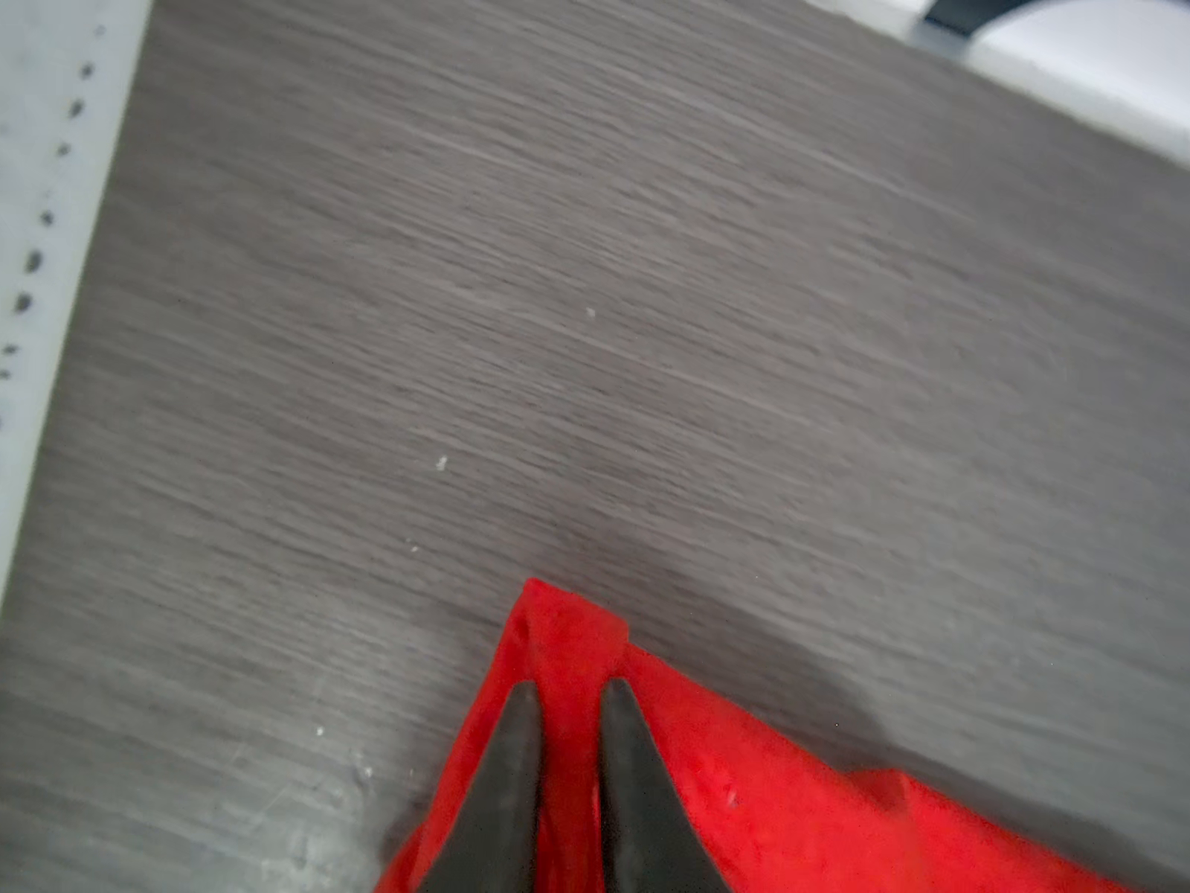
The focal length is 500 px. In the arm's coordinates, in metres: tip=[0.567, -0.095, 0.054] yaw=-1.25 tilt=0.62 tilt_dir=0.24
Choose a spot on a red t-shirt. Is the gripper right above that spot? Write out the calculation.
Red t-shirt: at (723, 797)
Going straight down, the gripper lands at: (560, 717)
Gap right in the image ≈ 0.039 m
Gap up in the image ≈ -0.026 m
Image right, in the arm's axes = (cos(yaw), sin(yaw)) = (cos(-1.25), sin(-1.25)) = (0.315, -0.949)
Image up, in the arm's axes = (-sin(yaw), cos(yaw)) = (0.949, 0.315)
Move = gap right × image right + gap up × image up = 0.039 × (0.315, -0.949) + (-0.026) × (0.949, 0.315) = (-0.012, -0.045) m
Goal = tip + move = (0.567, -0.095) + (-0.012, -0.045) = (0.555, -0.140) m
Length of the move = √((-0.012)² + (-0.045)²) = 0.047 m
Lined up (within 0.02 m)? 0.047 ≥ 0.02, so no
